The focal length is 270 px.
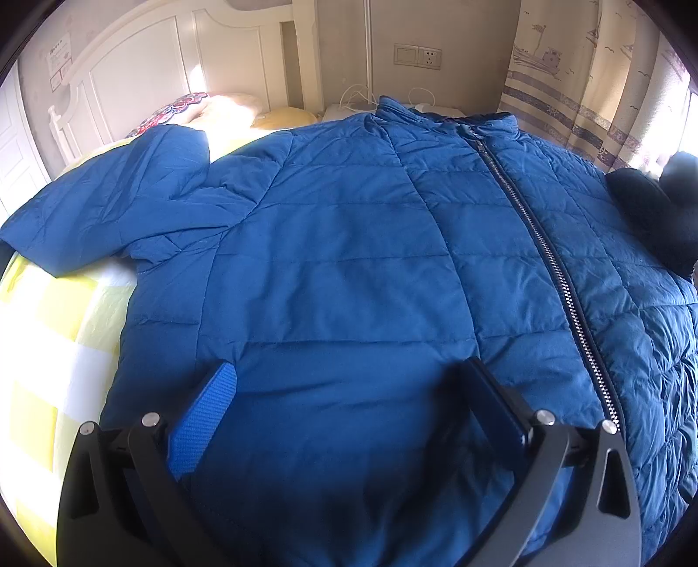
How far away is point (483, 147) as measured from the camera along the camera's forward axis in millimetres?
221

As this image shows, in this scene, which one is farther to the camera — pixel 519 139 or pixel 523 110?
pixel 523 110

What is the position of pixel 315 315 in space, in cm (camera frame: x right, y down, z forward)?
(-1.5, 1.3, 12.0)

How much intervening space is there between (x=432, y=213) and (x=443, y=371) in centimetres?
10.4

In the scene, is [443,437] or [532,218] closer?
[443,437]

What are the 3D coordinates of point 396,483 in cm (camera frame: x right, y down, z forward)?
(1.7, 7.1, 7.7)

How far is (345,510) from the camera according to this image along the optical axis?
7.0 centimetres

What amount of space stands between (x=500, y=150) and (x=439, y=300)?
0.681 feet

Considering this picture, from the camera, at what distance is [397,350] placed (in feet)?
0.35

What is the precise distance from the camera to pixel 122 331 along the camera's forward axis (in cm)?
11.2

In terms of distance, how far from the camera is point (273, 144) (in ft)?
0.74

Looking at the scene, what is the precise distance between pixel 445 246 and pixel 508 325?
0.188 ft

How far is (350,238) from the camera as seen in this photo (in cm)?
15.1

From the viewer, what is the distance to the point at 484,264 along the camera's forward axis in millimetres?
135

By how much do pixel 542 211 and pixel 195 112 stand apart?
0.92 metres

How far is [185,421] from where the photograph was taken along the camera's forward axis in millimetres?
65

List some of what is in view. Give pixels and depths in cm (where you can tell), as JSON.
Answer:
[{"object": "white headboard", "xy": [144, 74]}, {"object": "blue quilted jacket", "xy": [349, 271], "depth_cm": 13.6}]

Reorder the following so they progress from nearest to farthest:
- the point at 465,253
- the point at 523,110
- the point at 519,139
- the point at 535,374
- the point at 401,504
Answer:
1. the point at 401,504
2. the point at 535,374
3. the point at 465,253
4. the point at 519,139
5. the point at 523,110
